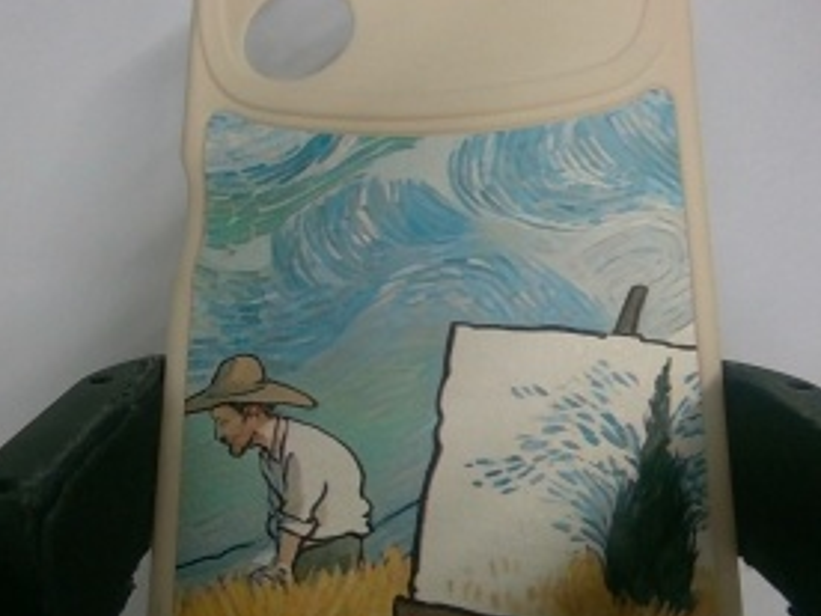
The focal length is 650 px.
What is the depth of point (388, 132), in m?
0.087
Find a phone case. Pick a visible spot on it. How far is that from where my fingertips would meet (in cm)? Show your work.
Where the fingertips would meet: pixel (436, 394), depth ≈ 11.4 cm
Phone case: pixel (444, 540), depth ≈ 7.5 cm
Ahead = object depth - fingertip depth = 7.5 - 11.4 = -3.9 cm
Right of the fingertips ≈ -0.2 cm
Down from the fingertips ≈ 1.4 cm
Straight-line distance = √(ahead² + right² + down²) = √((-3.9)² + (-0.2)² + 1.4²) = 4.1 cm
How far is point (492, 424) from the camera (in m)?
0.078
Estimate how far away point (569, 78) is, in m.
0.088
